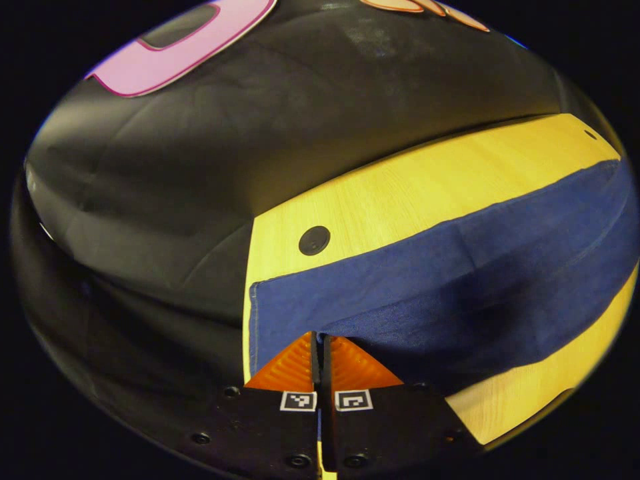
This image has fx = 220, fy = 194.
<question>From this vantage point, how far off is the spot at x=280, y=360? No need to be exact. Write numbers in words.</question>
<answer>Four inches</answer>
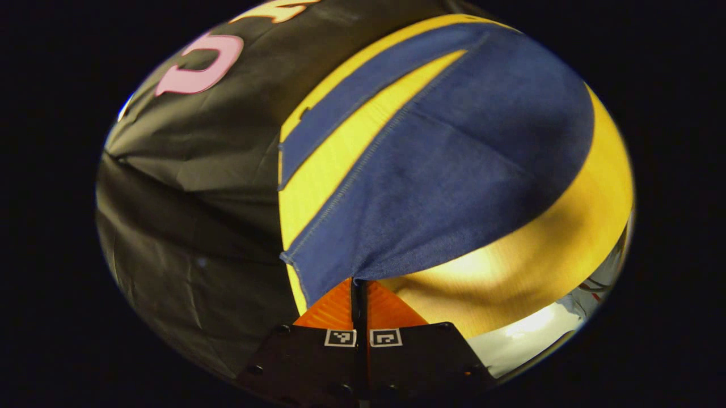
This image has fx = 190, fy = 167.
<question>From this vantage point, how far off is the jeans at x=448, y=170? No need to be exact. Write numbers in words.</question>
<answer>Six inches</answer>
